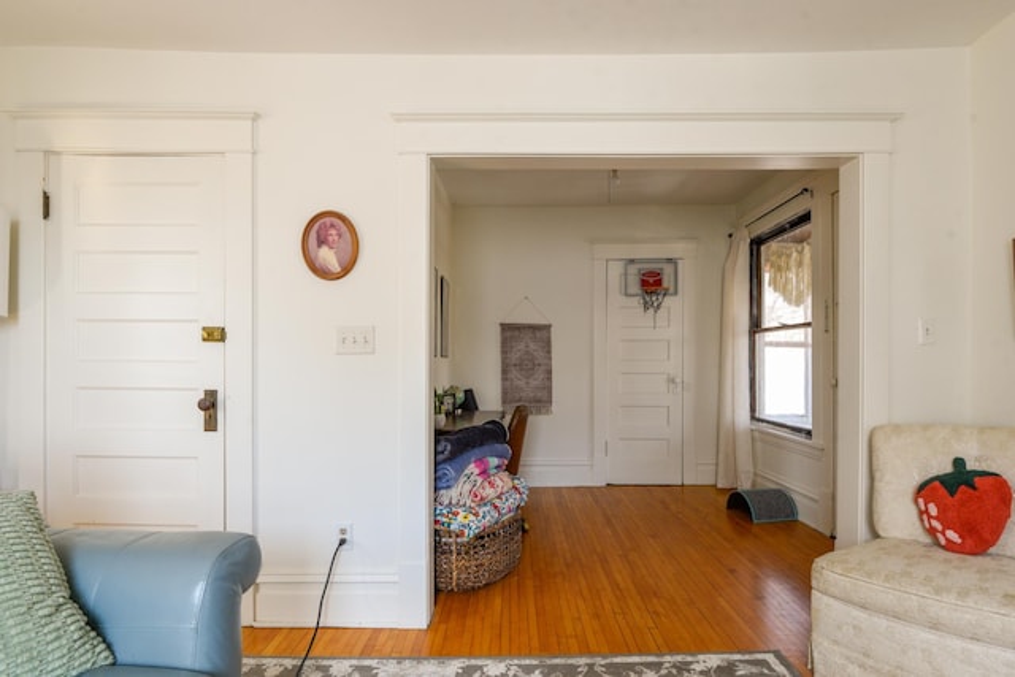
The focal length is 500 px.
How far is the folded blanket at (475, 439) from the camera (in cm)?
254.9
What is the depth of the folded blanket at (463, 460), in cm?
249.0
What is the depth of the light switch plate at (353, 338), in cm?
221.7
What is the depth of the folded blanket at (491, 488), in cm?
260.9
